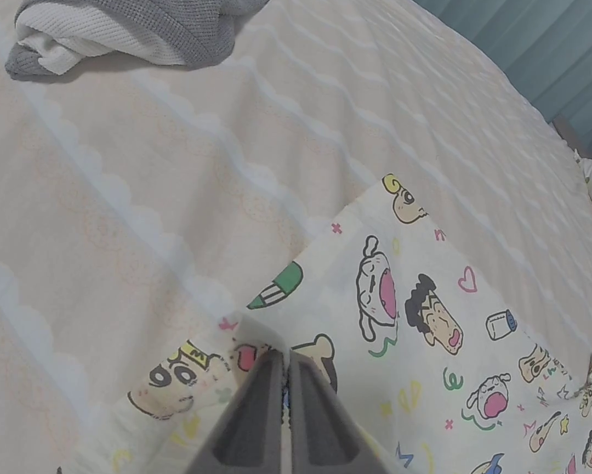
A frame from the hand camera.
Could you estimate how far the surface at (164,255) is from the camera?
Roughly 13.5 centimeters.
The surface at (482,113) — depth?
Roughly 43.7 centimeters.
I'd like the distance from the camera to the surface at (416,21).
Roughly 59.2 centimeters.
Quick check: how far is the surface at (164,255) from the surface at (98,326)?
Roughly 4.7 centimeters.
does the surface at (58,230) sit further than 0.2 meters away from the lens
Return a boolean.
False
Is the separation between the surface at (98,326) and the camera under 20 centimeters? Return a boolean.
True
